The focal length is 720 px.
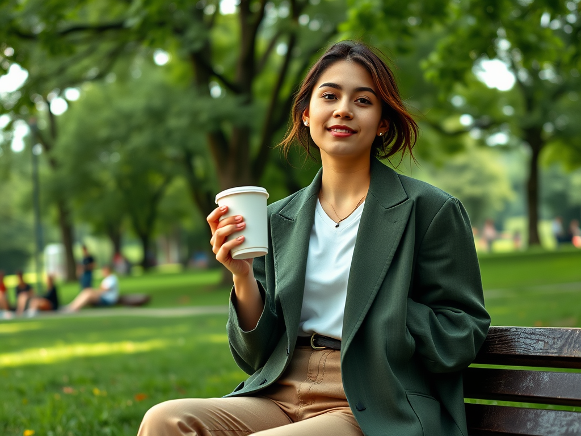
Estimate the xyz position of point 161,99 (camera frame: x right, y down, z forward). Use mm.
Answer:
(-3510, -3231, 19781)

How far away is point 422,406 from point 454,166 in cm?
6531

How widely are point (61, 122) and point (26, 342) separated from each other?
26.8 meters

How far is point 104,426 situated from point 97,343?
21.2ft

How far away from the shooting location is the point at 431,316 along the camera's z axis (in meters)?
2.35

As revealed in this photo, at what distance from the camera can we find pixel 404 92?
19.0m

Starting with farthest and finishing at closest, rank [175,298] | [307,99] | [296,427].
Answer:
1. [175,298]
2. [307,99]
3. [296,427]

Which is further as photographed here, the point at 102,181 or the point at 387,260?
the point at 102,181

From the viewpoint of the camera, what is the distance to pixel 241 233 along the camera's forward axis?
230 centimetres

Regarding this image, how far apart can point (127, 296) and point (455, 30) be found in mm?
14333

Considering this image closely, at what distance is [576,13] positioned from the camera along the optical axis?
764 cm

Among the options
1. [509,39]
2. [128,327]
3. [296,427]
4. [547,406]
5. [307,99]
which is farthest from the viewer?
[128,327]

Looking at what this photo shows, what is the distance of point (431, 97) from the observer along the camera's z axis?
23.5 meters

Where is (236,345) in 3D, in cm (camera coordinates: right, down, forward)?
(-20, 47, 266)

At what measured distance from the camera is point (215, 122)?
18734mm

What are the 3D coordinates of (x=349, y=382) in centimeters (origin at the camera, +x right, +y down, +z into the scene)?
(19, 52, 230)

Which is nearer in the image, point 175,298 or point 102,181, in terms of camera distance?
point 175,298

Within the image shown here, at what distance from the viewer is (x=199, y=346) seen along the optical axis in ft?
31.3

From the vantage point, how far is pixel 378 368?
2.26 meters

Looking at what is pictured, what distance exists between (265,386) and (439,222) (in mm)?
825

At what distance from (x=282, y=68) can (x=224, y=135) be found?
105 inches

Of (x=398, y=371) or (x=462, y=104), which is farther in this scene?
(x=462, y=104)

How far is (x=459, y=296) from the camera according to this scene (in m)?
2.36
